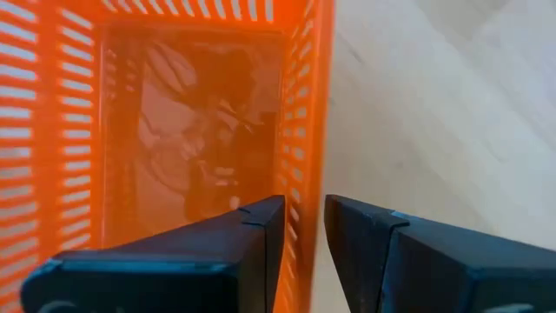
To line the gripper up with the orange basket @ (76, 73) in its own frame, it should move 11 cm to the left and 5 cm up.
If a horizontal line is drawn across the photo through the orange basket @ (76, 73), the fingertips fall below it.
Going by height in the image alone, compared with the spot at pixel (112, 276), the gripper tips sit higher.
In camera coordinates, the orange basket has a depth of 14 cm.
